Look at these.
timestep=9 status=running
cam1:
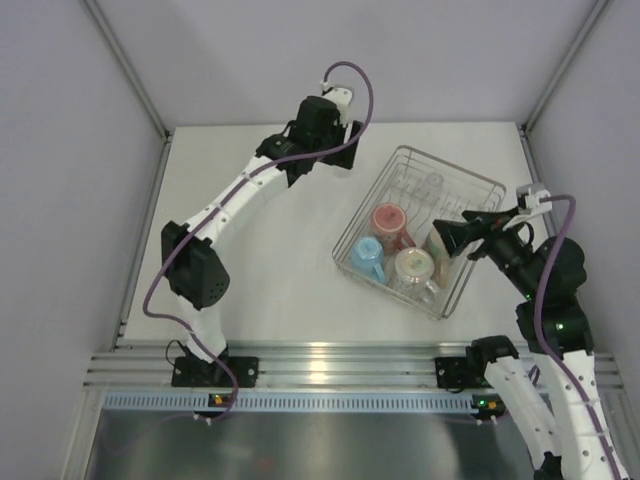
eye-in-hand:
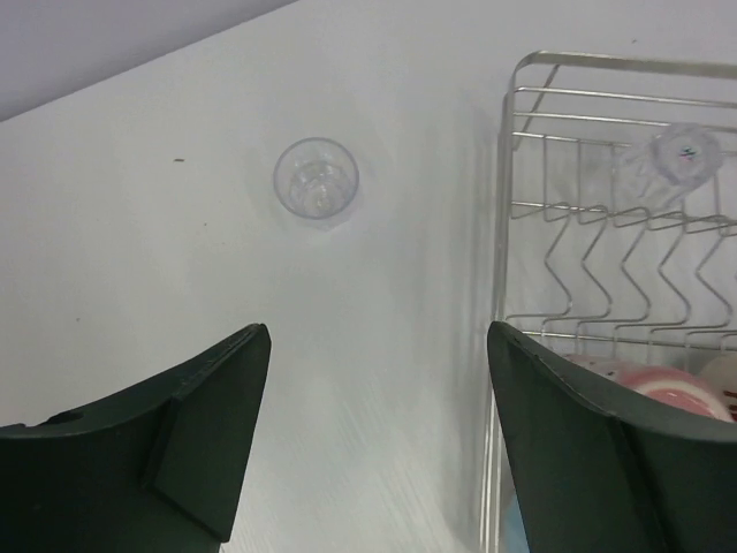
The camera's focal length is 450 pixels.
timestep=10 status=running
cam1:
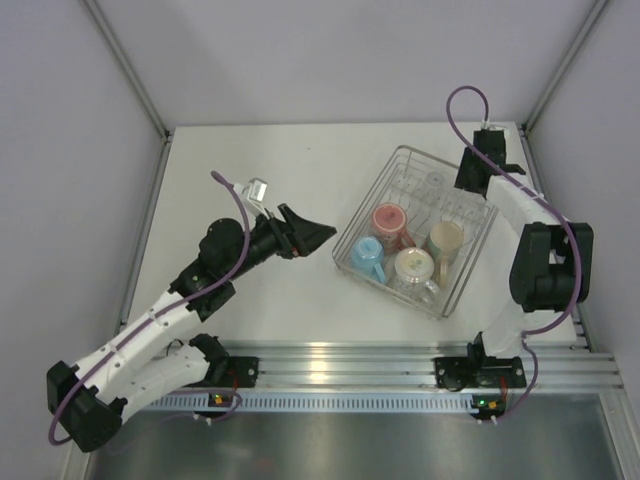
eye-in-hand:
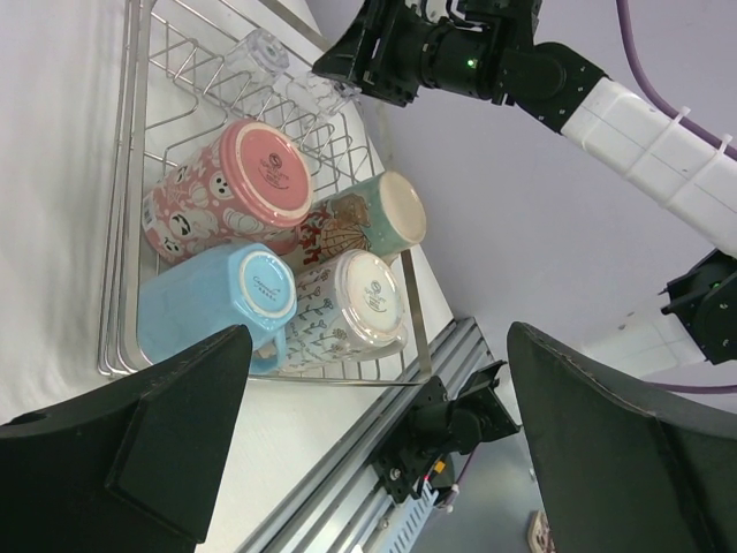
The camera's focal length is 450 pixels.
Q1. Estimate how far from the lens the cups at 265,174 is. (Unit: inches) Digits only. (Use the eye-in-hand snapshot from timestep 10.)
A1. 12.9

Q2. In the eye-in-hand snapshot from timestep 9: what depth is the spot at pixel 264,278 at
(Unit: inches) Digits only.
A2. 15.5

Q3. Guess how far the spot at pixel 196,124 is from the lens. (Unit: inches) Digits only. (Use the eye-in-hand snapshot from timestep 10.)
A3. 18.8

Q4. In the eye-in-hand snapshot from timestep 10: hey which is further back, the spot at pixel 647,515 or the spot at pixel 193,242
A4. spot at pixel 193,242

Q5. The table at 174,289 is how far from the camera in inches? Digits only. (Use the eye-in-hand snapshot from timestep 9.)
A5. 15.4

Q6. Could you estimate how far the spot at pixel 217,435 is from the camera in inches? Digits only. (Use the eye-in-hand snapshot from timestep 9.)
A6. 4.0

